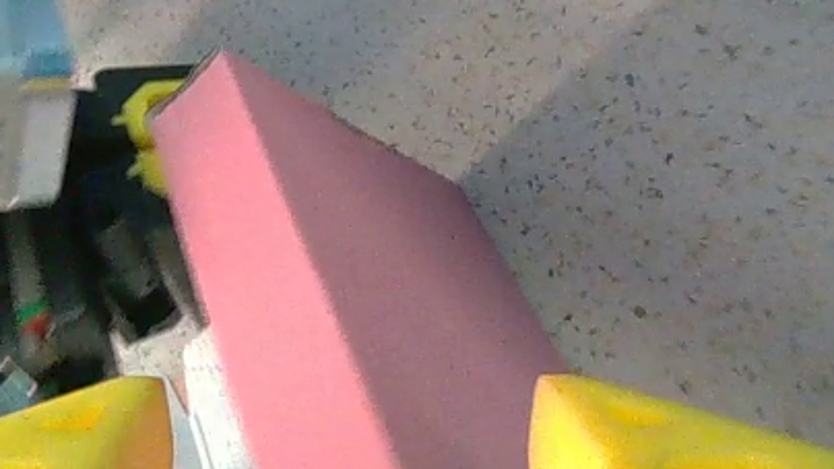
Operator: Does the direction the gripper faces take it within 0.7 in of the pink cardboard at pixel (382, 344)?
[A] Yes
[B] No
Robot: [B]
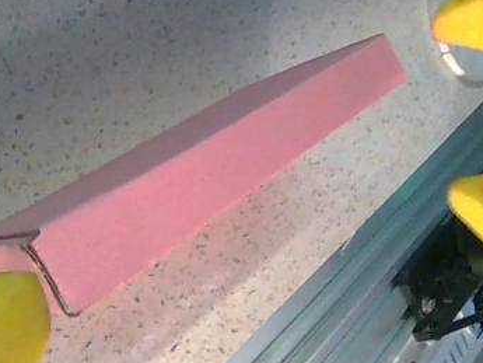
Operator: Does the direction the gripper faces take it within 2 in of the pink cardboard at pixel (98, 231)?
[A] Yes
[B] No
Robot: [B]
